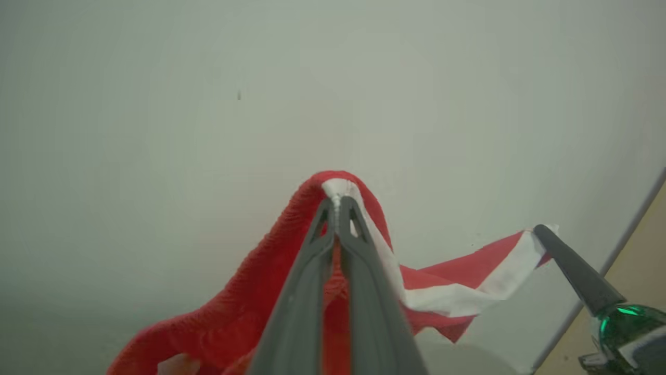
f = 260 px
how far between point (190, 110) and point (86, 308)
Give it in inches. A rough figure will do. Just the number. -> 12
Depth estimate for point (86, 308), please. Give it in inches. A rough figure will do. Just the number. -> 13
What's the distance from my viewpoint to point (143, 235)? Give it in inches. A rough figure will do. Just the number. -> 13
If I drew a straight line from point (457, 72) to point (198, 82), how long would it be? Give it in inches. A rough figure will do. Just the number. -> 16
